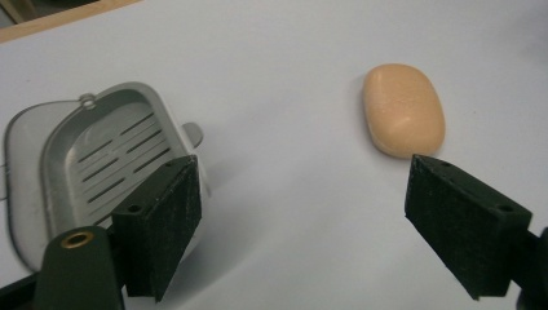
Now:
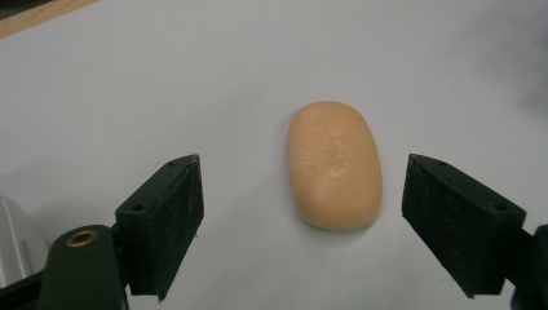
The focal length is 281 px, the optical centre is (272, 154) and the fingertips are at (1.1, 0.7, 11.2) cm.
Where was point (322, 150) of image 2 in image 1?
[396, 94]
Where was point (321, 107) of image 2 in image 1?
[391, 66]
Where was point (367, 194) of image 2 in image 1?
[434, 127]
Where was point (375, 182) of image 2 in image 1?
[440, 119]
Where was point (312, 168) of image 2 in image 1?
[388, 106]
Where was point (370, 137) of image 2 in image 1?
[433, 89]
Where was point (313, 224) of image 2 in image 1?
[387, 149]
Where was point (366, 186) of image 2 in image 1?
[432, 121]
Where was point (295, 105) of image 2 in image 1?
[367, 67]
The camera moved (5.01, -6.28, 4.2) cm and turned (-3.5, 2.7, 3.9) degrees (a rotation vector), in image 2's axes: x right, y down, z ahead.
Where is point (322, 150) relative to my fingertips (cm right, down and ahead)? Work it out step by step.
Same point in image 1: (396, 94)
Lens distortion: small
Without the rotation = (396, 94) rotated by (3.5, -2.7, -3.9) degrees = (377, 69)
Shift in y = 69 - 150 = -81 px
Pixels from centre = 69 - 154 = -85 px
Depth = (focal length * move down - pixels from centre * move ahead) / shift = (281 * (-6.28) - (-85) * 4.2) / (-81) = (-1764.68 - (-357)) / (-81) = -1407.68 / (-81) = 17.4 cm
Right of the camera = (x - centre x) * depth / focal length = (322 - 272) * 17.4 / 281 = 3.1 cm
Down from the camera = (y - centre y) * depth / focal length = (150 - 154) * 17.4 / 281 = -0.2 cm
Offset = (right, down, depth) - fingertips = (3.1, -0.2, 17.4) - (1.1, 0.7, 11.2) = (2.0, -0.9, 6.2) cm
If I closed now, would that point be between the fingertips? no
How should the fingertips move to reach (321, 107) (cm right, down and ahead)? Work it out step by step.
Same point in image 1: (391, 66)
Lens distortion: small
Without the rotation = (391, 66) rotated by (3.5, -2.7, -3.9) degrees = (371, 41)
Shift in y = 41 - 107 = -66 px
Pixels from centre = 41 - 154 = -113 px
Depth = (focal length * move down - pixels from centre * move ahead) / shift = (281 * (-6.28) - (-113) * 4.2) / (-66) = (-1764.68 - (-474.6)) / (-66) = -1290.08 / (-66) = 19.5 cm
Right of the camera = (x - centre x) * depth / focal length = (321 - 272) * 19.5 / 281 = 3.4 cm
Down from the camera = (y - centre y) * depth / focal length = (107 - 154) * 19.5 / 281 = -3.3 cm
Offset = (right, down, depth) - fingertips = (3.4, -3.3, 19.5) - (1.1, 0.7, 11.2) = (2.3, -4.0, 8.3) cm
If I closed now, would that point be between the fingertips? no
